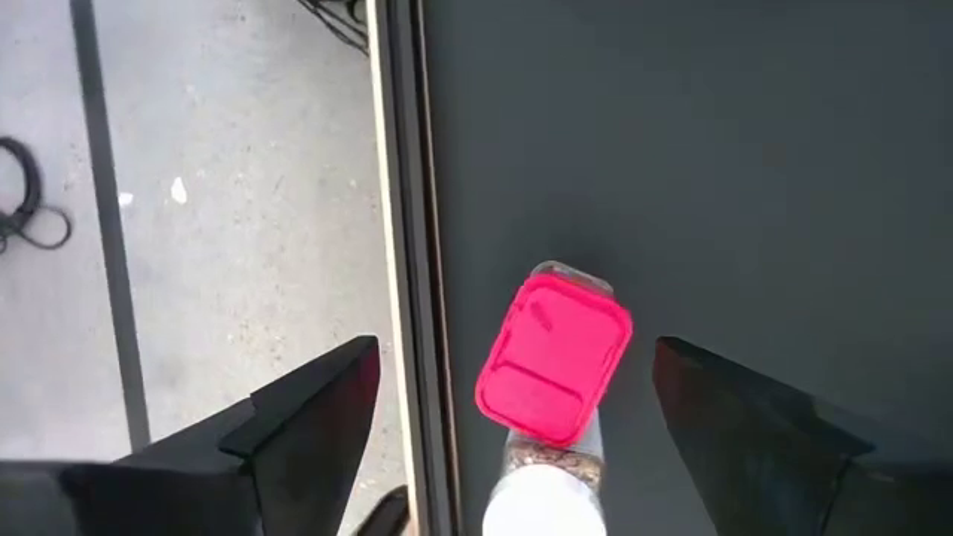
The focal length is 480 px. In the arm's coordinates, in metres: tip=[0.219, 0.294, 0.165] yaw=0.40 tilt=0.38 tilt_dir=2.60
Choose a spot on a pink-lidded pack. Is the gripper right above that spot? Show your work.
Pink-lidded pack: pixel (568, 329)
Spot straight below the gripper: (554, 311)
Gap right in the picture ≈ 0.005 m
Gap up in the picture ≈ -0.008 m
Picture right, in the arm's axes = (cos(yaw), sin(yaw)) = (cos(0.40), sin(0.40)) = (0.921, 0.389)
Picture up, in the arm's axes = (-sin(yaw), cos(yaw)) = (-0.389, 0.921)
Move = gap right × picture right + gap up × picture up = 0.005 × (0.921, 0.389) + (-0.008) × (-0.389, 0.921) = (0.008, -0.005) m
Goal = tip + move = (0.219, 0.294) + (0.008, -0.005) = (0.227, 0.289) m
Distance to move = √(0.008² + (-0.005)²) = 0.009 m
Lined up (within 0.02 m)? 0.009 < 0.02, so yes
